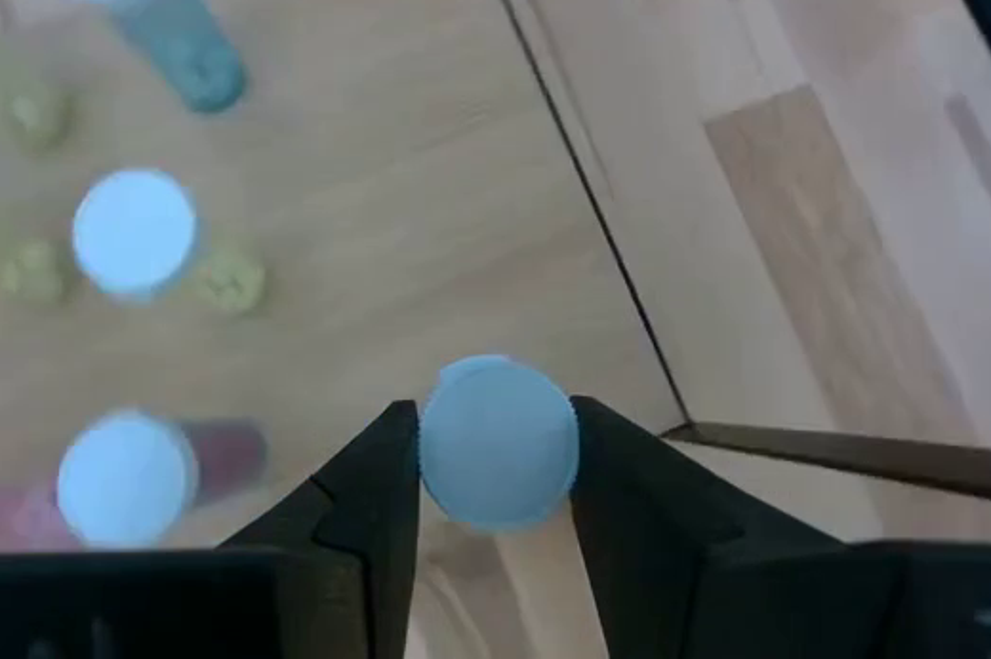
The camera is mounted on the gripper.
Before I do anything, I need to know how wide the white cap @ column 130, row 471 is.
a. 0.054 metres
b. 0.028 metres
b.
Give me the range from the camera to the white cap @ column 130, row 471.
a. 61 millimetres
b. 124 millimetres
b.
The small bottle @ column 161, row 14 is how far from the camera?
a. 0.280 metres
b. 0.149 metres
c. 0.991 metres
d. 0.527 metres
b.
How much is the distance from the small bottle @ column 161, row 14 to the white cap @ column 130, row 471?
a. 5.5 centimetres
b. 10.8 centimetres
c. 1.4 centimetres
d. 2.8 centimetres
b.
